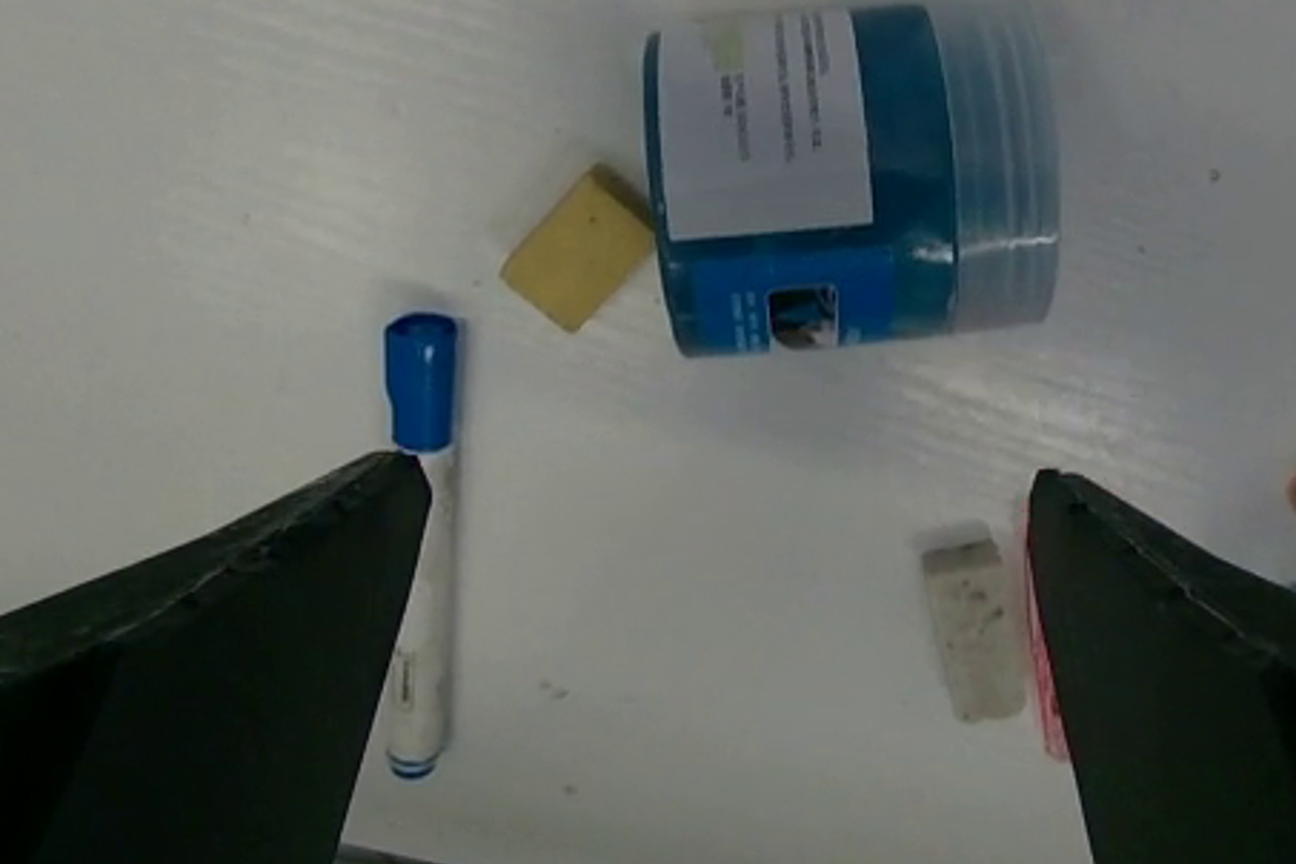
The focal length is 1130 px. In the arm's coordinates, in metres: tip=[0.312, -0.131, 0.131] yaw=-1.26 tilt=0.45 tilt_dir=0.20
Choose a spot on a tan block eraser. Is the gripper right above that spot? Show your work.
Tan block eraser: pixel (596, 238)
Where the gripper would land: (716, 321)
Error right in the image ≈ -0.026 m
Error up in the image ≈ -0.002 m
Image right, in the arm's axes = (cos(yaw), sin(yaw)) = (cos(-1.26), sin(-1.26)) = (0.306, -0.952)
Image up, in the arm's axes = (-sin(yaw), cos(yaw)) = (0.952, 0.306)
Move = error right × image right + error up × image up = -0.026 × (0.306, -0.952) + (-0.002) × (0.952, 0.306) = (-0.010, 0.024) m
Target = tip + move = (0.312, -0.131) + (-0.010, 0.024) = (0.302, -0.107) m
Distance to move = √((-0.010)² + 0.024²) = 0.026 m
Lined up (within 0.02 m)? 0.026 ≥ 0.02, so no
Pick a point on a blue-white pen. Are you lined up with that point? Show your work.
Blue-white pen: pixel (424, 344)
Where the gripper would land: (716, 321)
Error right in the image ≈ -0.067 m
Error up in the image ≈ -0.027 m
Image right, in the arm's axes = (cos(yaw), sin(yaw)) = (cos(-1.26), sin(-1.26)) = (0.306, -0.952)
Image up, in the arm's axes = (-sin(yaw), cos(yaw)) = (0.952, 0.306)
Move = error right × image right + error up × image up = -0.067 × (0.306, -0.952) + (-0.027) × (0.952, 0.306) = (-0.046, 0.056) m
Target = tip + move = (0.312, -0.131) + (-0.046, 0.056) = (0.266, -0.075) m
Distance to move = √((-0.046)² + 0.056²) = 0.072 m
Lined up (within 0.02 m)? 0.072 ≥ 0.02, so no
